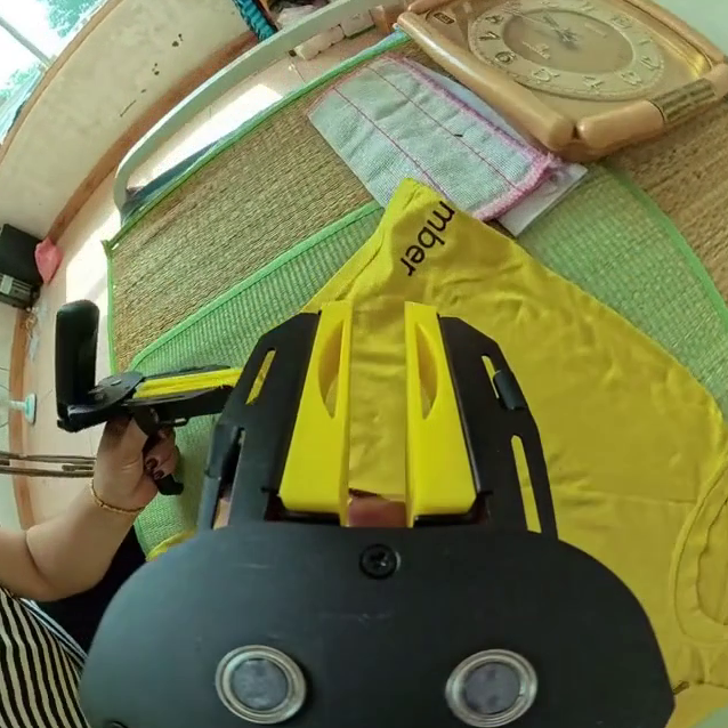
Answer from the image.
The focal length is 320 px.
farther from lens, point (609, 241) or point (249, 469): point (609, 241)
point (491, 232) camera depth: 24.2cm
depth of point (450, 442): 7.3cm
